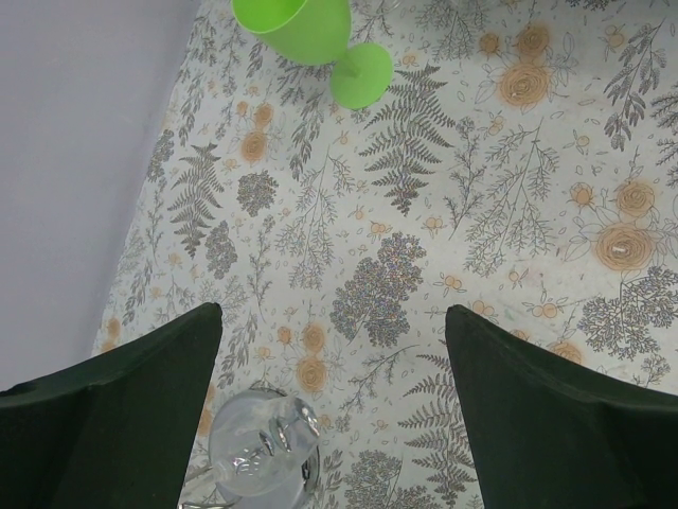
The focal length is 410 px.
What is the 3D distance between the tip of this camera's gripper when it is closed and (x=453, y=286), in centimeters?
27.6

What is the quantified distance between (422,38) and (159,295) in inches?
18.46

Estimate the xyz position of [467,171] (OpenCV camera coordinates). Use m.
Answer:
(0.123, -0.087, 0.402)

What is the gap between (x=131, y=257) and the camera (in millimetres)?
613

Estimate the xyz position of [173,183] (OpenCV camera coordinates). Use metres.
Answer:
(-0.239, -0.108, 0.583)

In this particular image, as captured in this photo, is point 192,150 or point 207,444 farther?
point 192,150

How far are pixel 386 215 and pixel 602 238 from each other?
0.651ft

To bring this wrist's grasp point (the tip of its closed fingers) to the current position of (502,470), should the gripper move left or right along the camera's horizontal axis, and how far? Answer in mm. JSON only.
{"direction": "right", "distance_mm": 43}

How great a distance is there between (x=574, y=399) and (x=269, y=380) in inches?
17.86

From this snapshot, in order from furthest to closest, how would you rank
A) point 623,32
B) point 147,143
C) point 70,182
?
point 147,143 → point 70,182 → point 623,32

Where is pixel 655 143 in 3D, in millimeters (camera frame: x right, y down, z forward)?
(259, -96, 336)

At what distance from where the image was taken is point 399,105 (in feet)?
1.436

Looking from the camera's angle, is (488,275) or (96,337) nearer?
(488,275)

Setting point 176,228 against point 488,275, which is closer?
point 488,275

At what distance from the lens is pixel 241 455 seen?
47.2cm

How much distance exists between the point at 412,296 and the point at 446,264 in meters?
0.047

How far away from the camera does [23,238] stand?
0.515 metres

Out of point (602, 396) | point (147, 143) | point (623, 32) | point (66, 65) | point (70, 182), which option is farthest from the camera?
point (147, 143)

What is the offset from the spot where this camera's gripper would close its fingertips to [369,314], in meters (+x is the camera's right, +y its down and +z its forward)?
(0.033, 0.039, 0.289)

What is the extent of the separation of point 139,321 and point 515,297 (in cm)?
50.7

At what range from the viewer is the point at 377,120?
448 millimetres

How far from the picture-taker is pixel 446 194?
41.0 cm

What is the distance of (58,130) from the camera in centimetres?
50.5

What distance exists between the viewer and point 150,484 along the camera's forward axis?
95mm

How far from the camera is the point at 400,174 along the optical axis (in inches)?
17.03

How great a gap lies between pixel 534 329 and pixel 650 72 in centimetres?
23.6

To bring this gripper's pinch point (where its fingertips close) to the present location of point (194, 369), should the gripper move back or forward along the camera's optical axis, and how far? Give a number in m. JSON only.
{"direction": "back", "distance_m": 0.027}
